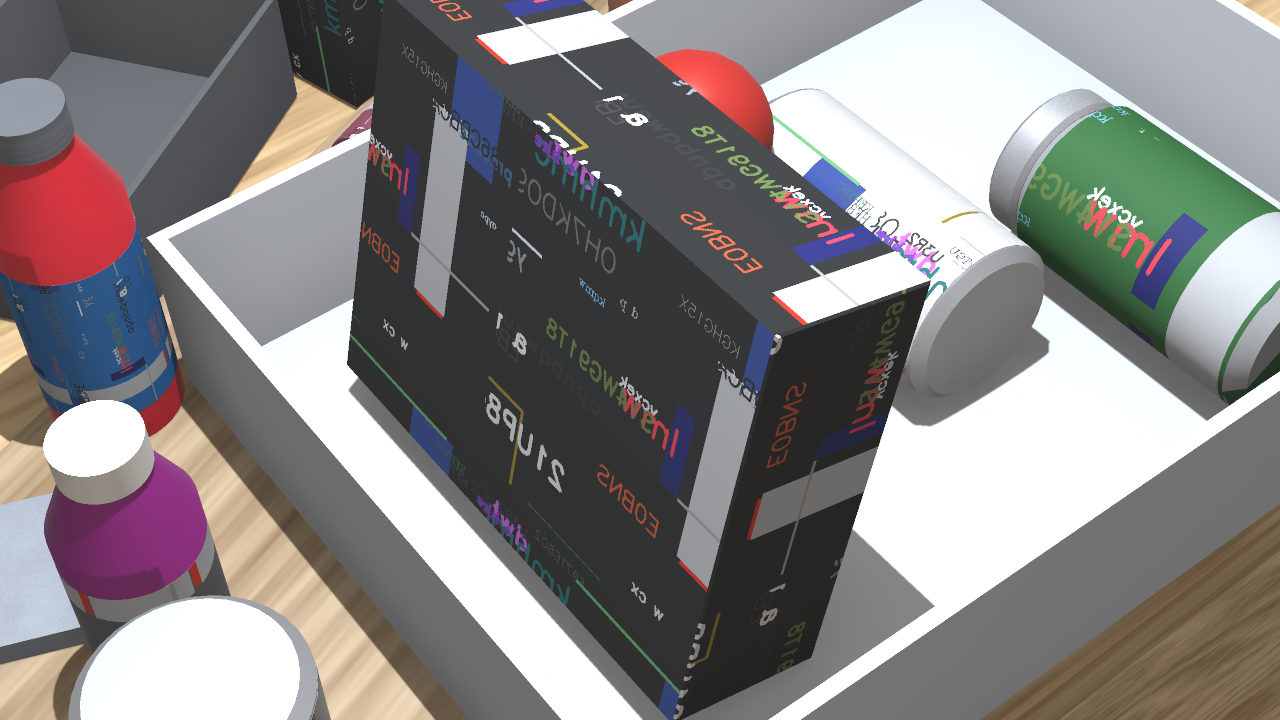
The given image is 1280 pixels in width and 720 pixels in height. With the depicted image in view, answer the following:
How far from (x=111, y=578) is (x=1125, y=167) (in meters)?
0.386

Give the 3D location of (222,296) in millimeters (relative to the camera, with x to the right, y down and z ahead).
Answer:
(-156, -24, 755)

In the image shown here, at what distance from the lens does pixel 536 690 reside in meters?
0.585

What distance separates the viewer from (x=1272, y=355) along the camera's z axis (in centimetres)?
71.1

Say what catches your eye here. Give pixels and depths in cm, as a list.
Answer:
- bottle (123,521): 60.4 cm

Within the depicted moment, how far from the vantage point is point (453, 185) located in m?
0.658

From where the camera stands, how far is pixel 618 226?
0.590m

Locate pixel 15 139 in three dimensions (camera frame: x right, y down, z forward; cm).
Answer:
(-20.4, -7.2, 65.8)

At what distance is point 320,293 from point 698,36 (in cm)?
19.0

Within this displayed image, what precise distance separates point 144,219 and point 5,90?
0.388 ft

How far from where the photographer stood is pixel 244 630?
1.791 feet

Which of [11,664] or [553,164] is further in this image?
[11,664]

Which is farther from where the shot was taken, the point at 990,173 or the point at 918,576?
the point at 990,173

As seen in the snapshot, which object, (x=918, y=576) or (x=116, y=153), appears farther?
(x=116, y=153)

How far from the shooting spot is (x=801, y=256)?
0.578 metres

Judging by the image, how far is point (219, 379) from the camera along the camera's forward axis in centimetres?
73.4

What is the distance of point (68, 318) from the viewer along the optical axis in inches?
27.72

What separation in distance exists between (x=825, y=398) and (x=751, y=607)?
0.272ft
